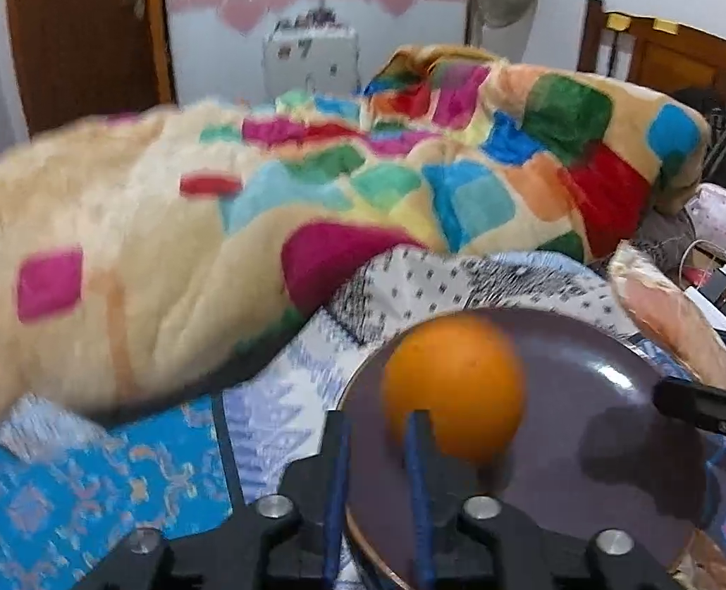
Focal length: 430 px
Query: camera to the colourful blanket at x=239, y=234 longer than camera to the dark purple plate at x=605, y=481? Reply YES or NO.
Result: YES
Query: Between the orange at x=454, y=385 and the colourful blanket at x=239, y=234, what's the distance? Give it in centimeters. Just the number.
Result: 29.2
Query: Which sits in front relative to the camera, the orange at x=454, y=385 or pixel x=415, y=101?
Result: orange at x=454, y=385
